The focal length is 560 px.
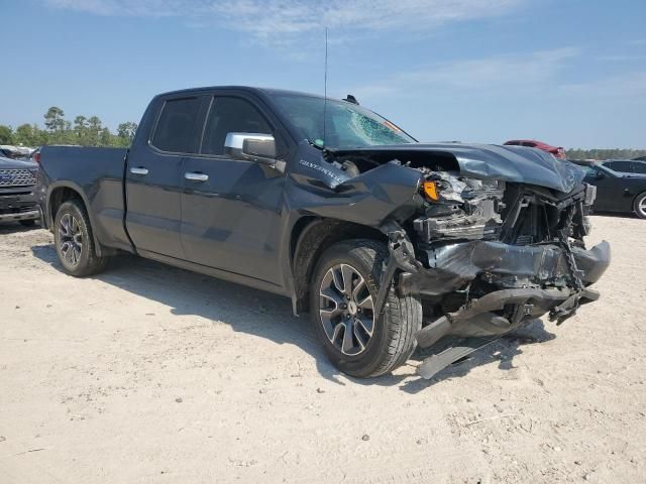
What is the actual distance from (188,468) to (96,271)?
4.08 meters

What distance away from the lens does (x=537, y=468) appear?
2709 mm

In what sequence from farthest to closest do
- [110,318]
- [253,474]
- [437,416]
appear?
[110,318] → [437,416] → [253,474]

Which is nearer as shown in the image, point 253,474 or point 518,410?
point 253,474

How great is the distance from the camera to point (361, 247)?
3547 millimetres

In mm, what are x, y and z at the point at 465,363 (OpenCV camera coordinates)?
(1014, 863, 3963)

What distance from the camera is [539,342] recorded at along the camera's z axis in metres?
4.36

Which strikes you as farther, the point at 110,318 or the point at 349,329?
the point at 110,318

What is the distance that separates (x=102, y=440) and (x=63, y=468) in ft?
0.88

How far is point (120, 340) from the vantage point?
14.3 ft

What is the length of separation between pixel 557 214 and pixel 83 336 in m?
3.67

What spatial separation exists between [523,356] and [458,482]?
5.62ft

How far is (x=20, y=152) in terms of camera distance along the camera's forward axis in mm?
17078

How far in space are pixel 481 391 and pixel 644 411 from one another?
913 mm

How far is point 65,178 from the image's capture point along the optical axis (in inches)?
242

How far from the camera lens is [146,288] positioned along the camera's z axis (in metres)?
5.84

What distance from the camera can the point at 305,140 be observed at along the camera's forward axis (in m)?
4.02

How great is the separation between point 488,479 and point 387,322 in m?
1.08

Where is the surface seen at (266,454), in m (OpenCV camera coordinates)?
(-0.29, 1.08, 2.84)

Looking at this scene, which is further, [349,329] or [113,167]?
[113,167]

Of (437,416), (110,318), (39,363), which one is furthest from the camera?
(110,318)

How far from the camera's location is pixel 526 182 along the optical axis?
346 cm

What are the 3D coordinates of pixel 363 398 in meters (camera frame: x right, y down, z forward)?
(0.25, 0.96, 3.43)
